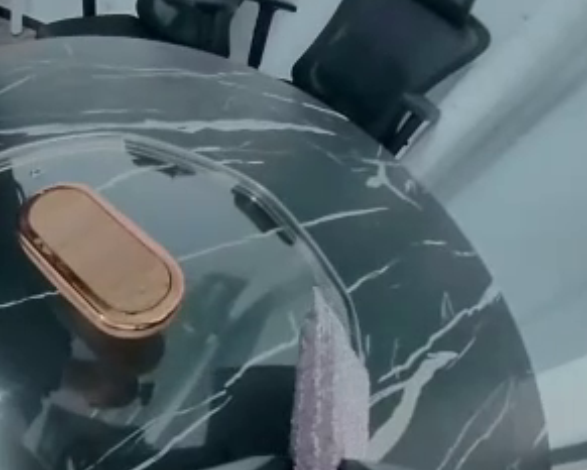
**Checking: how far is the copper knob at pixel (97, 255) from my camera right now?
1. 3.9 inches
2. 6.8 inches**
1. 3.9 inches

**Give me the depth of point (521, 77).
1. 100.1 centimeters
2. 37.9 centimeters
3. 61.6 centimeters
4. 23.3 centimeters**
3. 61.6 centimeters

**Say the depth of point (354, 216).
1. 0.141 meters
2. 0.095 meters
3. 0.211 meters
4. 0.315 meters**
4. 0.315 meters

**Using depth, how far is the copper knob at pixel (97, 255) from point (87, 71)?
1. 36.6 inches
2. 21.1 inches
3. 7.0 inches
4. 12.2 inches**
4. 12.2 inches

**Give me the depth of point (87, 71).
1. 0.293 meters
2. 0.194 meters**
1. 0.293 meters

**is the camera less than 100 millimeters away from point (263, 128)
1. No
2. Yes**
1. No

